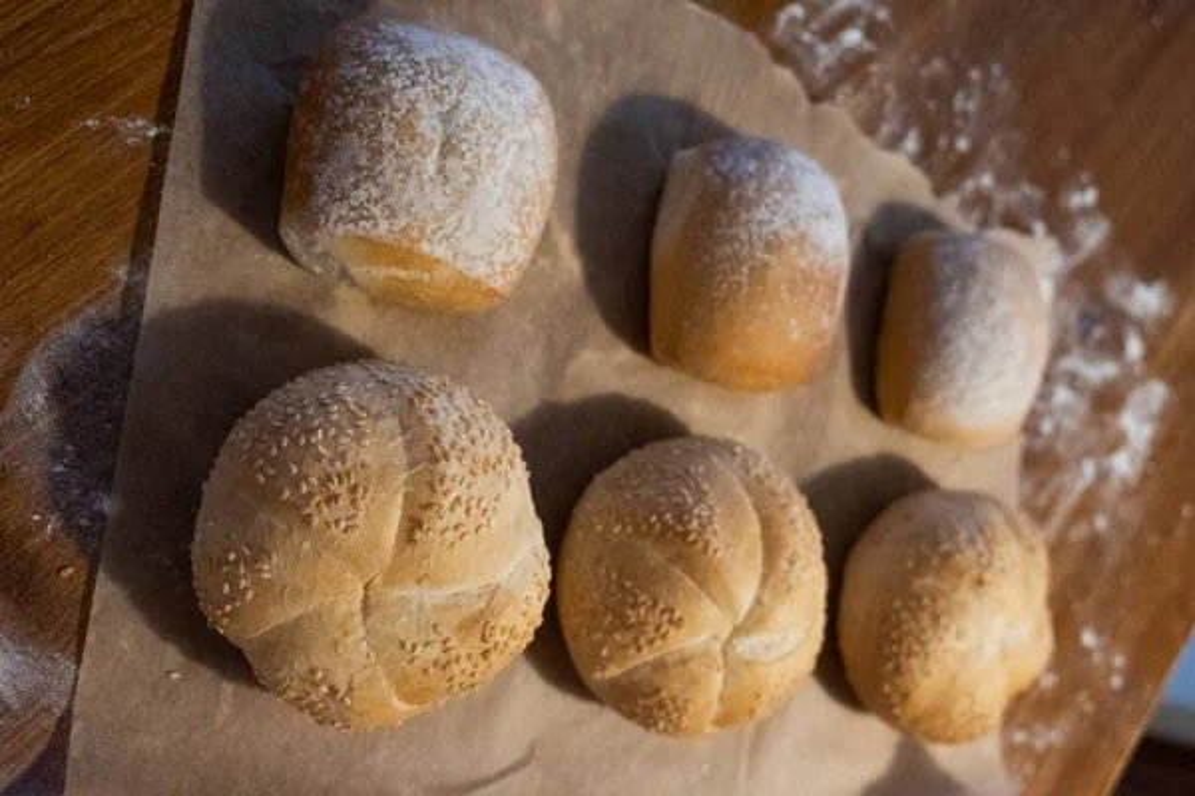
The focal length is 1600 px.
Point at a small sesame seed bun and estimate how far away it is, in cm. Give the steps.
Position in the image: (694, 586)
Edge pixels: (690, 438), (698, 733)
Apparent size = sqrt((698 - 690)^2 + (733 - 438)^2) = 295 px
Physical size: about 9.4 cm
Depth = focal length * physical size / apparent size = 1600 * 9.4 / 295 = 51.0 cm
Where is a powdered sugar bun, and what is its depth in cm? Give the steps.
Position in the image: (419, 166)
Edge pixels: (359, 22), (477, 307)
Apparent size = sqrt((477 - 359)^2 + (307 - 22)^2) = 308 px
Physical size: about 9.1 cm
Depth = focal length * physical size / apparent size = 1600 * 9.1 / 308 = 47.3 cm
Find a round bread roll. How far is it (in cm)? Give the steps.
Position in the image: (371, 542)
Edge pixels: (319, 371), (423, 709)
Apparent size = sqrt((423 - 319)^2 + (709 - 371)^2) = 354 px
Physical size: about 10.0 cm
Depth = focal length * physical size / apparent size = 1600 * 10.0 / 354 = 45.2 cm
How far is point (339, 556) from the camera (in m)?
0.445
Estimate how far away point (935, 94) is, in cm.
59.4
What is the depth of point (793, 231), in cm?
52.7
